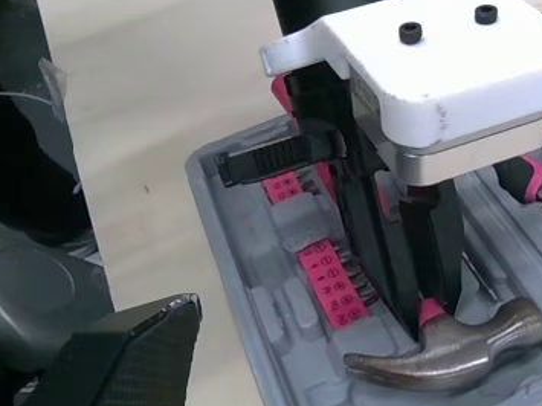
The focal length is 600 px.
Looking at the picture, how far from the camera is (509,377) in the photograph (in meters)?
0.213

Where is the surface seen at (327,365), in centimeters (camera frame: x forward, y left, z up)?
(23.6, -2.2, -6.5)

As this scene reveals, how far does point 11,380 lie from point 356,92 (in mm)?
319

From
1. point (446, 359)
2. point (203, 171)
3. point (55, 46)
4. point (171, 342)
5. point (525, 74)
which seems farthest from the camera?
point (55, 46)

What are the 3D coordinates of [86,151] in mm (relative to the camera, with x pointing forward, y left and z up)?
(385, 113, 31)

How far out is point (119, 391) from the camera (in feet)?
0.229

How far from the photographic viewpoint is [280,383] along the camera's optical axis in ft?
0.757

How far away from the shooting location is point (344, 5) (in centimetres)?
18.5

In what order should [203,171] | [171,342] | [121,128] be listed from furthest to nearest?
[121,128] → [203,171] → [171,342]

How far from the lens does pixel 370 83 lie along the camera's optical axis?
13.4cm

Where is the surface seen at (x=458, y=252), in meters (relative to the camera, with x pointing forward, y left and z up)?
(0.217, -0.069, -0.018)

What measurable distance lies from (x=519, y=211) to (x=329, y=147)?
110 mm

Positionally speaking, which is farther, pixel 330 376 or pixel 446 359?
pixel 330 376

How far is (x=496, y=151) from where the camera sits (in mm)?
137

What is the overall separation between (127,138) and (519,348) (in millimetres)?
266

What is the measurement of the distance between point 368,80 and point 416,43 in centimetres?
1.5

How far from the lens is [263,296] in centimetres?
26.2

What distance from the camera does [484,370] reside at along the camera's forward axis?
0.206 meters

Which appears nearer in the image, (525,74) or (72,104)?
(525,74)

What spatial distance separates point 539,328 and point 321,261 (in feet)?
0.313

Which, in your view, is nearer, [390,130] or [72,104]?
[390,130]

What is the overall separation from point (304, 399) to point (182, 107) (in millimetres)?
221

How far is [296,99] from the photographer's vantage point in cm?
20.0
